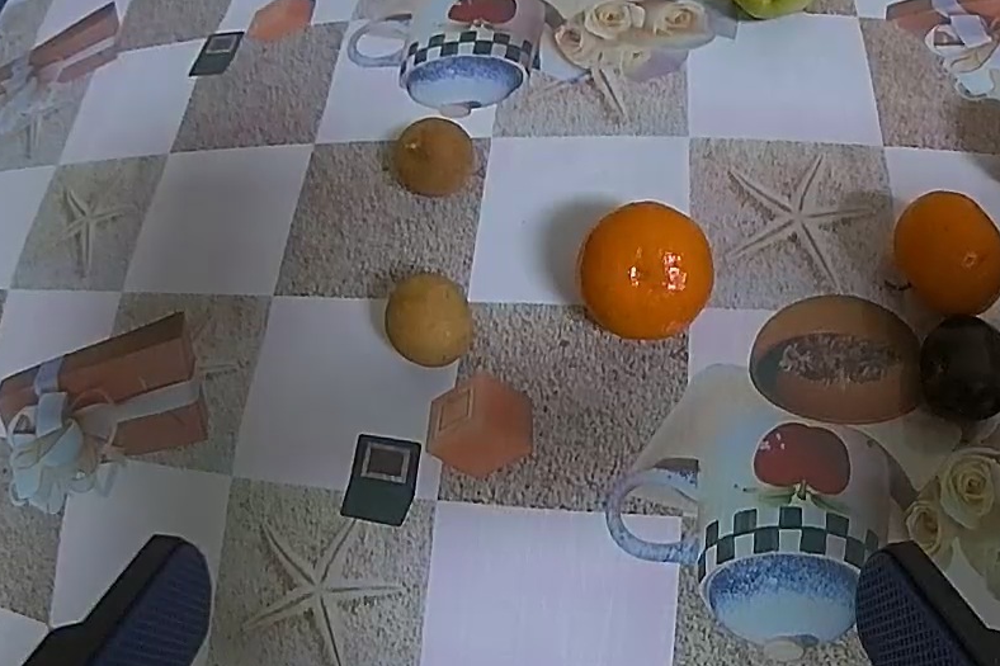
Does the width of the orange at (642, 264) exceed 0.02 m? True or false?
true
Give the depth of the small tan round fruit at (424, 310) relative to the camera. Answer in m. A rough figure will do. Answer in a sentence.
The small tan round fruit at (424, 310) is at a depth of 0.21 m.
Along the viewing direction, how far away is the orange at (642, 264)? Answer in m. A rough figure will do. Answer in a sentence.
From the look of it, the orange at (642, 264) is 0.20 m from the camera.
I'm wondering how far the small tan round fruit at (424, 310) is from the orange at (642, 264). Answer in m. A rough figure will do. Answer in a sentence.
Going straight from the orange at (642, 264) to the small tan round fruit at (424, 310) covers 0.06 m.
